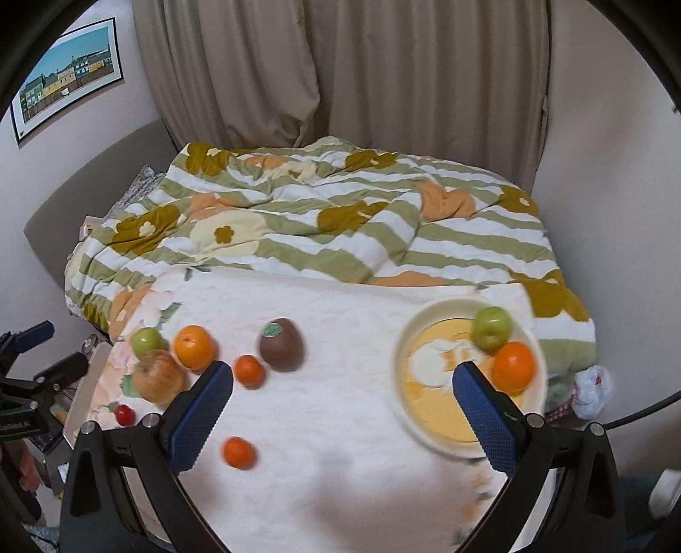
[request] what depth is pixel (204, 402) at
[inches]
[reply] 3.2 inches
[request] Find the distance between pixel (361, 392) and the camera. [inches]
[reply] 11.1 inches
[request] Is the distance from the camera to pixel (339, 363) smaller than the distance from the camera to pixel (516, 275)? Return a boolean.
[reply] True
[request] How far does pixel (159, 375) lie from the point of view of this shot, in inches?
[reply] 9.6 inches
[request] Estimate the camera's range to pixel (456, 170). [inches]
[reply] 39.1 inches
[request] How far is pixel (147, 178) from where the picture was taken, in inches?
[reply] 41.7 inches
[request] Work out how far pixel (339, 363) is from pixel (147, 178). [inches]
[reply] 58.9 inches
